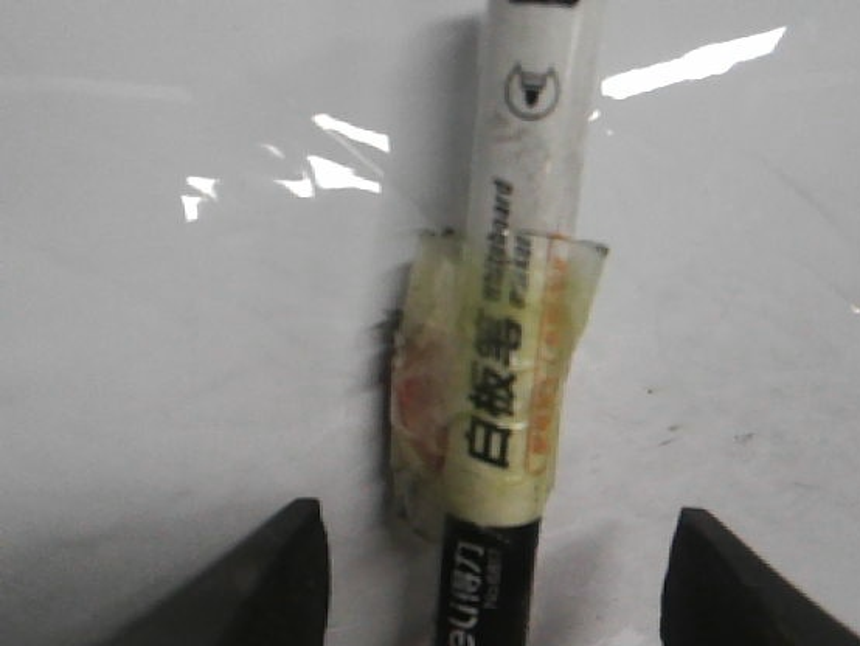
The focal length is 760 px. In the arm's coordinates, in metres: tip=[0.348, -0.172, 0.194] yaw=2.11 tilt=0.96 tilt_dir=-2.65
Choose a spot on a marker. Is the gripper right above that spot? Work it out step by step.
Marker: pixel (505, 390)
Where the gripper would land: (495, 559)
Gap right in the picture: about -0.003 m
Gap up in the picture: about 0.009 m
Picture right, in the arm's axes = (cos(yaw), sin(yaw)) = (cos(2.11), sin(2.11)) = (-0.513, 0.858)
Picture up, in the arm's axes = (-sin(yaw), cos(yaw)) = (-0.858, -0.513)
Move = gap right * picture right + gap up * picture up = -0.003 * (-0.513, 0.858) + 0.009 * (-0.858, -0.513) = (-0.006, -0.007) m
New position = tip + move = (0.348, -0.172) + (-0.006, -0.007) = (0.342, -0.179) m
Length of the move = sqrt((-0.006)^2 + (-0.007)^2) = 0.009 m
Lined up (within 0.02 m)? 0.009 < 0.02, so yes
